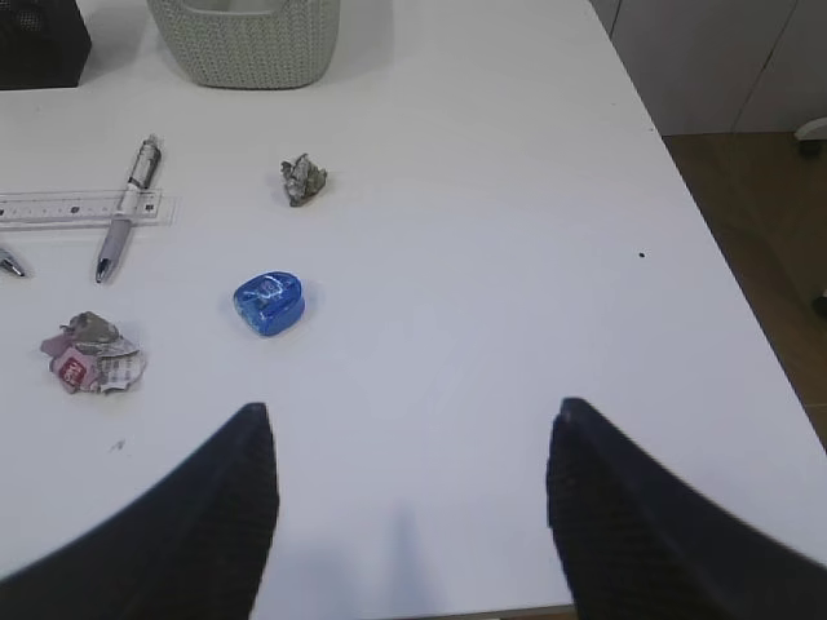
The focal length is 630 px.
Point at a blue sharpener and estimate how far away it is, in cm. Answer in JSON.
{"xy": [268, 302], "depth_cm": 38.7}
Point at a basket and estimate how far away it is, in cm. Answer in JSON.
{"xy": [230, 44], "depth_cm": 51.2}
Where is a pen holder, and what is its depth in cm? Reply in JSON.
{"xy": [44, 38], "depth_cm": 51.6}
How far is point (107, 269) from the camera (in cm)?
41.6
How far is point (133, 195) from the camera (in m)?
0.455
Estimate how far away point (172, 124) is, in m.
0.522
